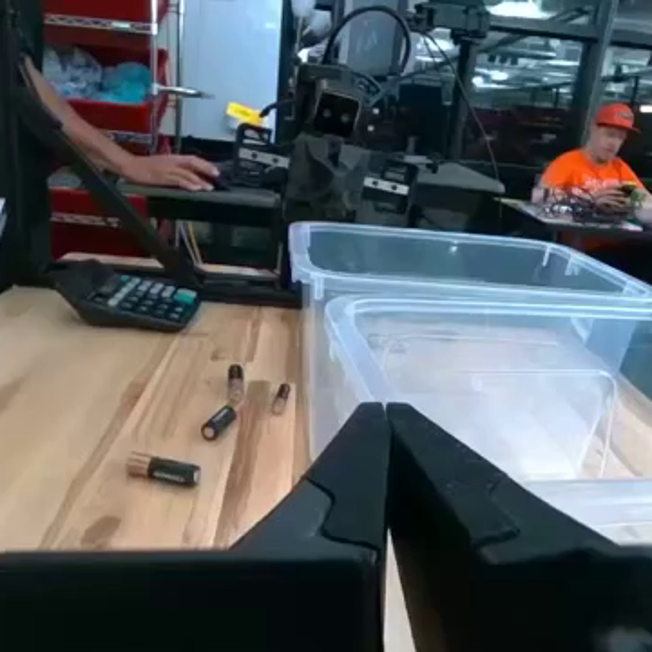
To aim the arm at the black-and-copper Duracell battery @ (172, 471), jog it 4.7 inches left and 6.9 inches down.
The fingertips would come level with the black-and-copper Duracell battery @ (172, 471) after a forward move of 9.5 inches.
